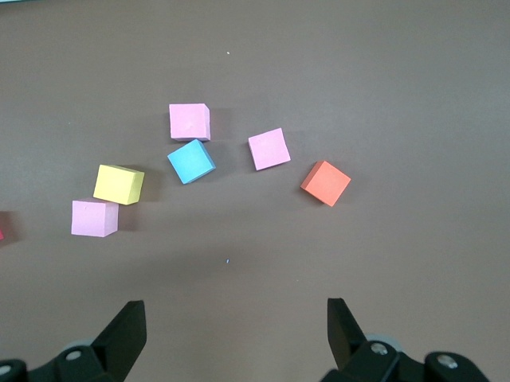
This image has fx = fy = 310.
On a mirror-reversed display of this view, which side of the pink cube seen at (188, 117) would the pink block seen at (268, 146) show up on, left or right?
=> Left.
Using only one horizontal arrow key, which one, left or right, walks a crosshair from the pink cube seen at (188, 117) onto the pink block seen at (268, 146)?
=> Right.
